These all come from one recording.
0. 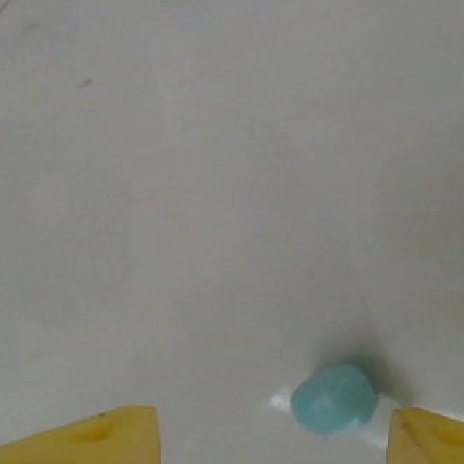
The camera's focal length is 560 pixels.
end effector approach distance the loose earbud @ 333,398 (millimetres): 30
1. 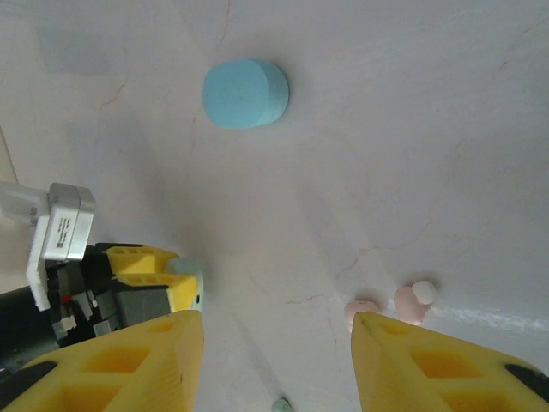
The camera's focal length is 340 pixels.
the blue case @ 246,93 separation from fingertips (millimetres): 146
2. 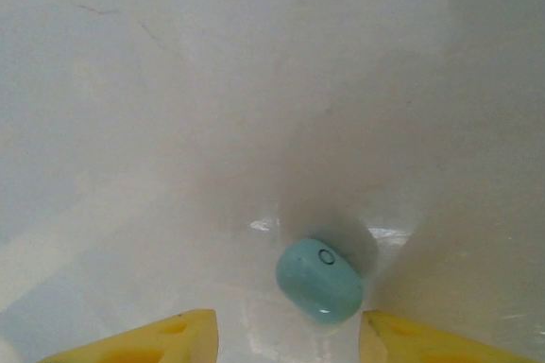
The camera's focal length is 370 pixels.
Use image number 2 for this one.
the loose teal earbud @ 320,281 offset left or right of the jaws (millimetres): 7 to the right
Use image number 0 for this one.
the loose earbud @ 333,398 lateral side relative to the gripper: right
